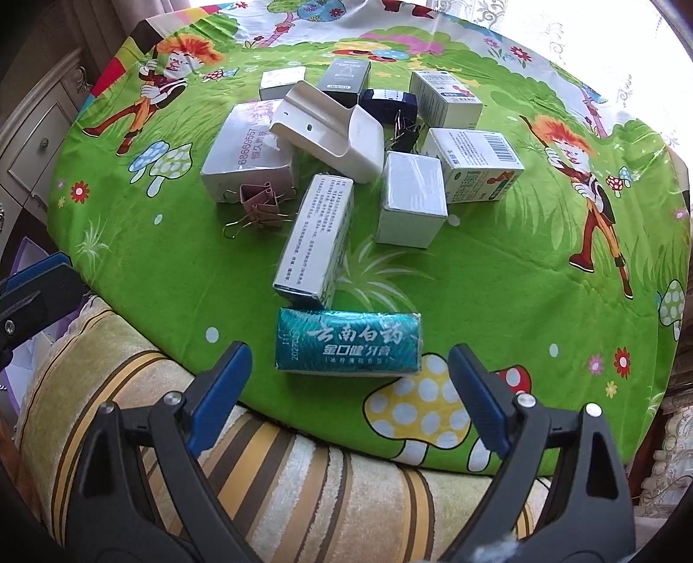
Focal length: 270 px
* **the teal toothpaste box seen at column 348, row 341 physical width (centimetres):** 3
* **direct distance the long white box seen at column 315, row 241–the pink binder clip seen at column 259, row 208 (centimetres):** 5
* **the teal toothpaste box seen at column 348, row 341 size along longest axis (centimetres):** 7
* **foreground pick, the large white box seen at column 249, row 149 vs the teal toothpaste box seen at column 348, row 341:** teal toothpaste box
* **Euclidean the striped cushion seen at column 259, row 476–the white cube box seen at column 412, row 199 (centimetres):** 16
* **depth order the pink binder clip vs the beige plastic holder - farther:** beige plastic holder
